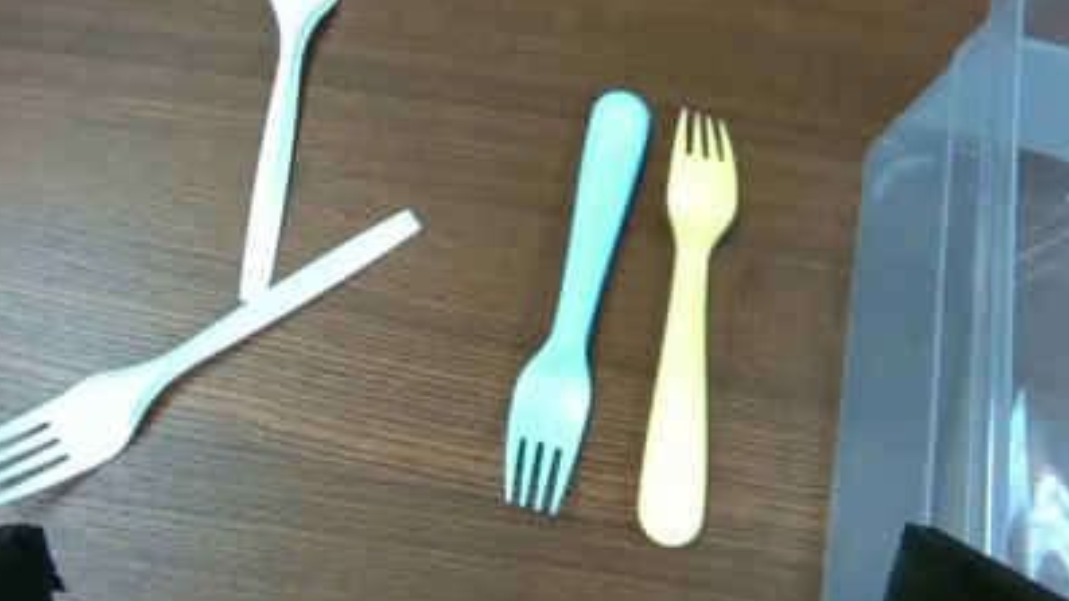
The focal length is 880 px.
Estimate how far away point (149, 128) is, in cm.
31.9
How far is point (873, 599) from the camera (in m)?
0.261
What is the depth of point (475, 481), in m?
0.288
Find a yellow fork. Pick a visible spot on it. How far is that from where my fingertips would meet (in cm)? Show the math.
Where the fingertips would meet: at (466, 570), depth ≈ 9.5 cm
Yellow fork: at (682, 324), depth ≈ 30.8 cm
Forward = object depth − fingertip depth = 30.8 − 9.5 = 21.3 cm
Right of the fingertips ≈ 7.4 cm
Down from the fingertips ≈ -1.1 cm
Straight-line distance = √(forward² + right² + down²) = √(21.3² + 7.4² + (-1.1)²) = 22.6 cm
